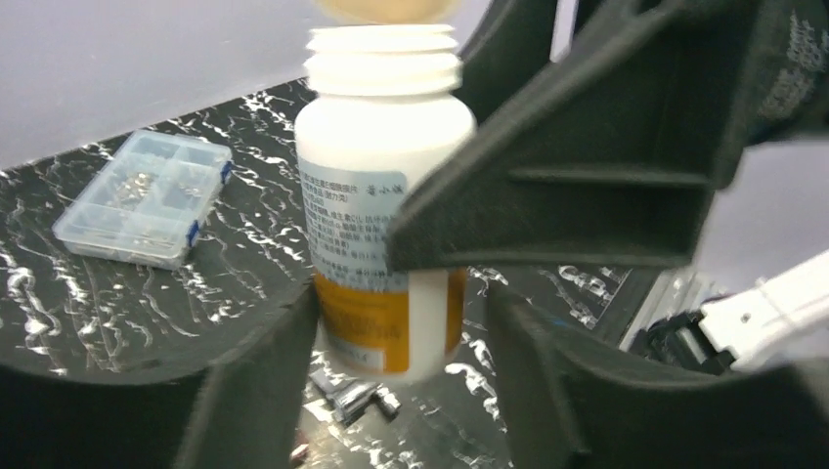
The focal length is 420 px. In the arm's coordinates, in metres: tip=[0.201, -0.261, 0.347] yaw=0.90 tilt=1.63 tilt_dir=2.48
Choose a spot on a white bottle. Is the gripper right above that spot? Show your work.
White bottle: at (384, 126)
Going straight down, the gripper lands at: (400, 288)
Error right in the picture ≈ -0.018 m
Error up in the picture ≈ -0.003 m
Picture right, in the arm's axes = (cos(yaw), sin(yaw)) = (cos(0.90), sin(0.90)) = (0.622, 0.783)
Picture up, in the arm's axes = (-sin(yaw), cos(yaw)) = (-0.783, 0.622)
Move = error right * picture right + error up * picture up = -0.018 * (0.622, 0.783) + (-0.003) * (-0.783, 0.622) = (-0.009, -0.016) m
Target = tip + move = (0.201, -0.261) + (-0.009, -0.016) = (0.192, -0.277) m
Length of the move = sqrt((-0.009)^2 + (-0.016)^2) = 0.018 m
Lined up (within 0.02 m)? 0.018 < 0.02, so yes
